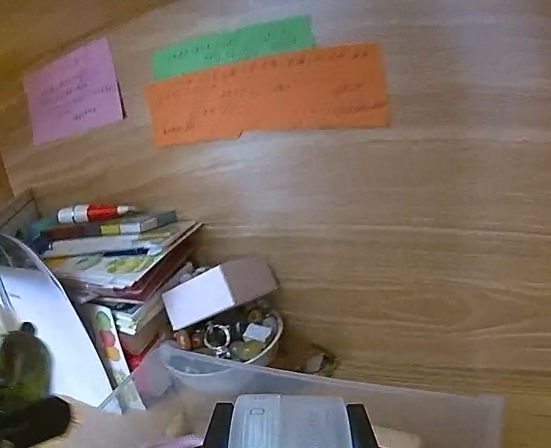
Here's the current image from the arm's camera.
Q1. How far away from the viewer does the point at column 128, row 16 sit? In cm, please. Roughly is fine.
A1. Estimated at 33 centimetres.

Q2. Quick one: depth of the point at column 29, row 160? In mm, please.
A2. That's 454 millimetres.

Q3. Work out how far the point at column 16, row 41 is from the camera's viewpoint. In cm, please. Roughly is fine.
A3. Its depth is about 28 centimetres.

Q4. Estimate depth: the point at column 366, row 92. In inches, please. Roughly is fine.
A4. Estimated at 12 inches.

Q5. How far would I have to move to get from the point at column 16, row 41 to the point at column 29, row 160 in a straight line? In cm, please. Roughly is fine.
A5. It comes to 21 centimetres.

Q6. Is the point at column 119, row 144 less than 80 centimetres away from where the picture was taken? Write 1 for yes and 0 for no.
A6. 1

